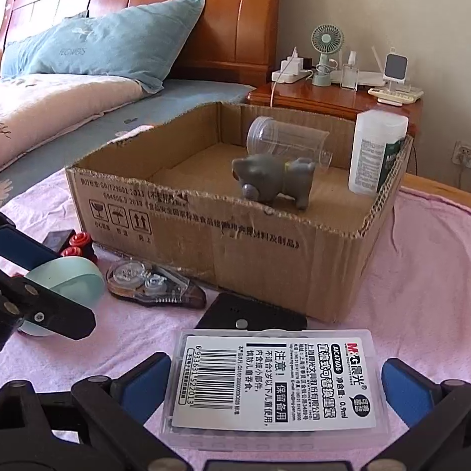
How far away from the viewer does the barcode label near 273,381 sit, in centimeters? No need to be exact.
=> 13
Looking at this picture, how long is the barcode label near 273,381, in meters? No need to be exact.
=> 0.08
